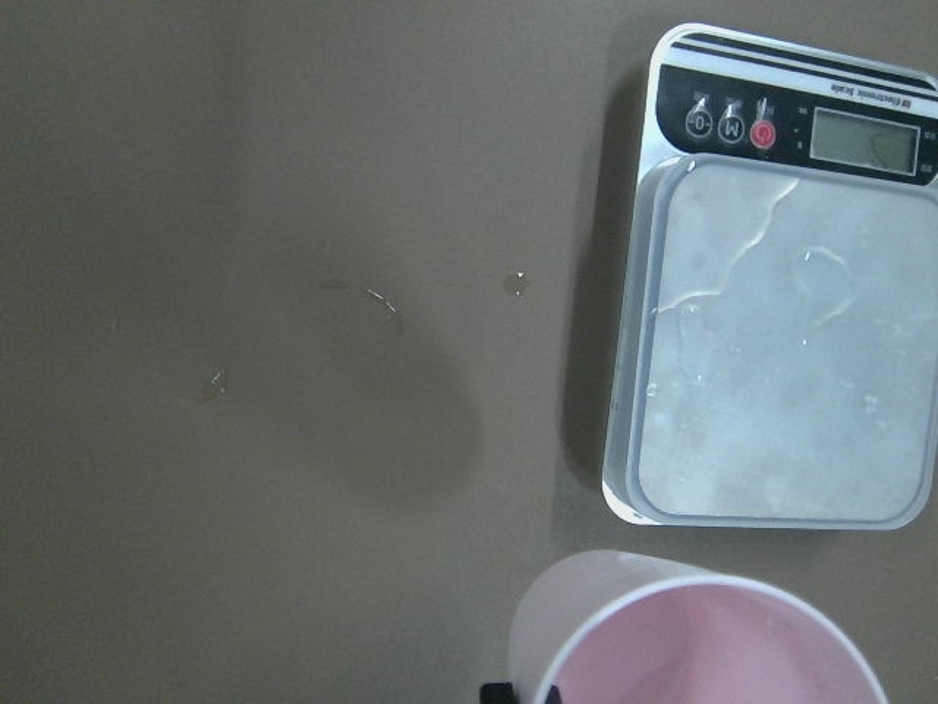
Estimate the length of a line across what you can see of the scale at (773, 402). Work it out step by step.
True span ~ 19.7 cm
Opposite edges: (761, 525), (817, 51)
Span in the image = sqrt((817 - 761)**2 + (525 - 51)**2) = 477 px
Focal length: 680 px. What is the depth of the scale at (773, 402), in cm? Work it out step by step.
Distance = focal length * true span / span in the image = 680 * 19.7 / 477 = 28.1 cm
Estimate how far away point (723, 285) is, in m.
0.26
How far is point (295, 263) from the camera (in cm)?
26.6
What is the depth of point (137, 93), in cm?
24.8
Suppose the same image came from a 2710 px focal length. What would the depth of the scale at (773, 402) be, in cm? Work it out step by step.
Distance = focal length * true span / span in the image = 2710 * 19.7 / 477 = 111.9 cm
